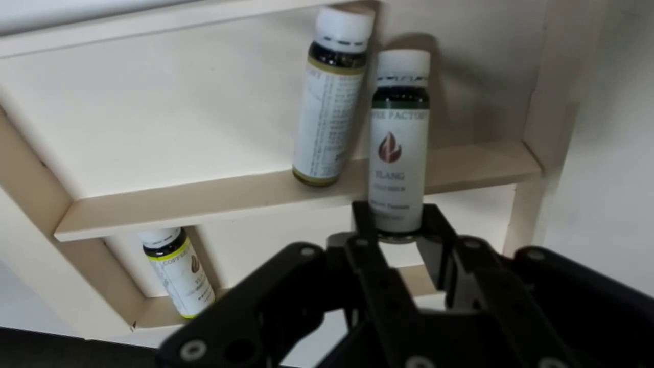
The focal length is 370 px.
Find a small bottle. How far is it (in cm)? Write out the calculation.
Pixel: (344, 22)
Edges: (304, 89), (357, 99)
Span in the image = √((357 − 304)² + (99 − 89)²) = 54 px
Actual span ≈ 2.1 cm
Depth = focal length × actual span / span in the image = 370 × 2.1 / 54 = 14.4 cm
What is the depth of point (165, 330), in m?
0.245
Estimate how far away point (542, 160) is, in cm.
17.6
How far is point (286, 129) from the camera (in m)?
0.182
